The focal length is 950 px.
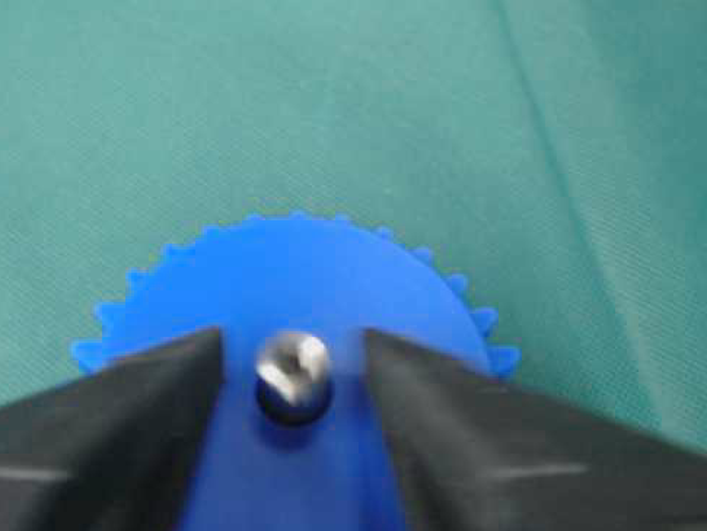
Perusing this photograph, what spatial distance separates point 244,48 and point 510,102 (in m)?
0.066

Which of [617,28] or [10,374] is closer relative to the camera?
[10,374]

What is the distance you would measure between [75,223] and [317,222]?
6.6cm

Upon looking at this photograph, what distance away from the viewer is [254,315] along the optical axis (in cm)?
16.8

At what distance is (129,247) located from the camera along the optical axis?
0.683ft

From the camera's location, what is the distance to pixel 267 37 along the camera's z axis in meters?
0.234

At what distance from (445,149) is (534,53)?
0.117ft

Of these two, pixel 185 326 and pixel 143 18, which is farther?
pixel 143 18

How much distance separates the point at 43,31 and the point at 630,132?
0.144 m

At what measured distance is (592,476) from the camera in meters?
0.087

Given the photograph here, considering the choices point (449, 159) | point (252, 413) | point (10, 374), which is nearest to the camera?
point (252, 413)

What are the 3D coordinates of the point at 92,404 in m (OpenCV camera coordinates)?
(-0.029, 0.016, 0.105)

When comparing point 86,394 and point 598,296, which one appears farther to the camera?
point 598,296

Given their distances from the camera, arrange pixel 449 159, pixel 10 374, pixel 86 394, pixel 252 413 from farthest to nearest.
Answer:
pixel 449 159 > pixel 10 374 > pixel 252 413 > pixel 86 394

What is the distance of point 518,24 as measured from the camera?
0.239 meters

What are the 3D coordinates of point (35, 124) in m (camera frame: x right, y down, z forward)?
(-0.075, -0.033, 0.221)

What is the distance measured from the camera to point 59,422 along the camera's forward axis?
98 millimetres

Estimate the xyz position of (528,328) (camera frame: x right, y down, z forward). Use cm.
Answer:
(3.7, 1.4, 20.5)

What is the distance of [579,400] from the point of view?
0.199 metres

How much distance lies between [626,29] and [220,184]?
0.107m

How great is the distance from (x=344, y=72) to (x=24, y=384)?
10.4 cm

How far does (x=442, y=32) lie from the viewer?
0.776 ft

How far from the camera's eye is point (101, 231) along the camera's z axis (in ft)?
0.687
